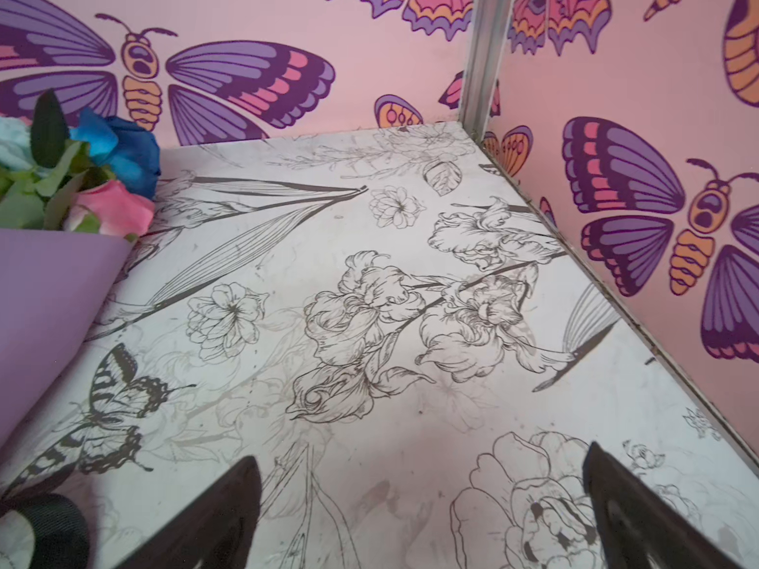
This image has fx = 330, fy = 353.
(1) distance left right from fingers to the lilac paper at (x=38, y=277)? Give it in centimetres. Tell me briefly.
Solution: I'd say 22.4cm to the left.
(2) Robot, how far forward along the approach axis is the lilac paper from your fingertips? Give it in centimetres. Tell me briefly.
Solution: 11.6cm ahead.
